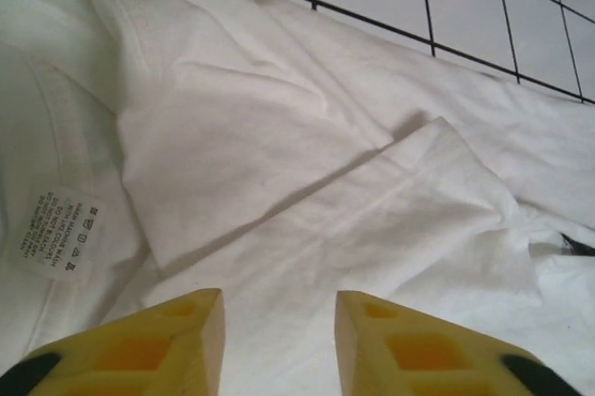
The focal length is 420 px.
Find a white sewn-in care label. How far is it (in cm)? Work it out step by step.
Location: (62, 223)
Edge pixels: (44, 274), (71, 191)
Size in the image = √((71 − 44)² + (274 − 191)²) = 87 px
Real size ≈ 3.0 cm
Distance from the camera = focal length × real size / size in the image = 420 × 3.0 / 87 = 14.5 cm
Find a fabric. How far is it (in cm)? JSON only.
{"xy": [307, 158], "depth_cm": 21.5}
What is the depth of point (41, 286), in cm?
14.5
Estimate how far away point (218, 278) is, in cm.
17.6
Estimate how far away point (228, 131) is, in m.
0.197
